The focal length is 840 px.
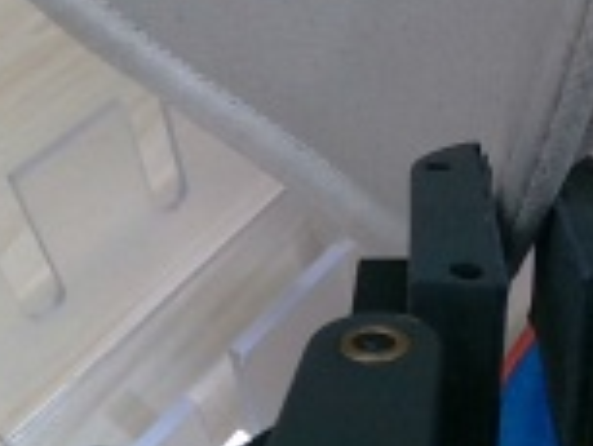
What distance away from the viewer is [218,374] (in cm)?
22.2

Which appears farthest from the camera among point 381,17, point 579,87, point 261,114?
point 261,114

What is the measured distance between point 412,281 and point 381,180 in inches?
3.42

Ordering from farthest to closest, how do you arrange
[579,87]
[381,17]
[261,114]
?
[261,114]
[381,17]
[579,87]

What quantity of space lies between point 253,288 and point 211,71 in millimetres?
73

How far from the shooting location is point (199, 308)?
0.773ft

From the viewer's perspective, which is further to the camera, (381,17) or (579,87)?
(381,17)

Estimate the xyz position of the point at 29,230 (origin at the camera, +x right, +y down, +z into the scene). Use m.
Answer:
(-0.055, 0.002, 0.190)

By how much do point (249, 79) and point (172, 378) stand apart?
0.279 feet

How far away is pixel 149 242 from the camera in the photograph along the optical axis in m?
0.224

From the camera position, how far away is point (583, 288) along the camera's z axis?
3.09 inches

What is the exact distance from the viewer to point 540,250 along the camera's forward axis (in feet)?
0.335

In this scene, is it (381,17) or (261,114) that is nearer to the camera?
(381,17)

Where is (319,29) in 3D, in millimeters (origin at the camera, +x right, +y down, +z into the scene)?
(5, -38, 167)

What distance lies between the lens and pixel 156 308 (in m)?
0.237

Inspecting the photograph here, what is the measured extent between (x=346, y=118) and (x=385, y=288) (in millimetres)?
78

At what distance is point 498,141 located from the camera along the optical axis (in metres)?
0.118

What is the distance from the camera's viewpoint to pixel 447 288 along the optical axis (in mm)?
80

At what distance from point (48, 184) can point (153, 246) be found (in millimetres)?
44

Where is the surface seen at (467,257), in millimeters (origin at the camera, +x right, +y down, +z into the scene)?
(17, 4, 85)

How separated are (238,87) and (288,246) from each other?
7.1cm

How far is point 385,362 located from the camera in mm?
73
